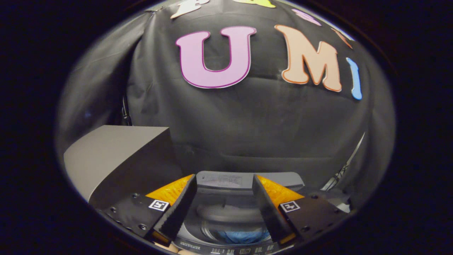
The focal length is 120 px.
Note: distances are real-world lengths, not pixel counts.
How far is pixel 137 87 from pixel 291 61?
0.65 meters

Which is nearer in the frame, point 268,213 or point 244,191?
point 268,213

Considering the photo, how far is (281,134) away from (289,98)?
15.2 cm

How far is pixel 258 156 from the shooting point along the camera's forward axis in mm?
458

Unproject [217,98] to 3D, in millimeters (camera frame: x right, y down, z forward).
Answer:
(-37, -126, 372)

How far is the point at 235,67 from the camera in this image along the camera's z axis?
1.020 feet

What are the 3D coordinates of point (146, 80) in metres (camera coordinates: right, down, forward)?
(-0.374, -0.268, 0.375)

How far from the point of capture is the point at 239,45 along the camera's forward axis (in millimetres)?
267

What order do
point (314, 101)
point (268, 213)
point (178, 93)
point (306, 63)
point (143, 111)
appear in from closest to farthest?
point (268, 213) → point (306, 63) → point (314, 101) → point (178, 93) → point (143, 111)

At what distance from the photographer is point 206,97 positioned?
0.38 meters

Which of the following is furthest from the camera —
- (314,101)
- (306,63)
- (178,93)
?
(178,93)

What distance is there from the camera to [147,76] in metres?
0.36

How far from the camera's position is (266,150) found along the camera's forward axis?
0.44 metres

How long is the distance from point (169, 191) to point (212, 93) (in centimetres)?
34.9

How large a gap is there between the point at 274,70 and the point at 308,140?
13.04 inches

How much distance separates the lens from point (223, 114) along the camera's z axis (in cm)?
39.5

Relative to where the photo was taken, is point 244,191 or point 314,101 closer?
point 244,191

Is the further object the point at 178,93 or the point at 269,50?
the point at 178,93

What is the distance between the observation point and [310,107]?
1.088ft

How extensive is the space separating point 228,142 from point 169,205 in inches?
15.03

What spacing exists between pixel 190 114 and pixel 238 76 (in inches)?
9.17

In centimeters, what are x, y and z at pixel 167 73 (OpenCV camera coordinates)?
(-24.2, -26.4, 35.6)

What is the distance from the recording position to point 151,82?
381 mm
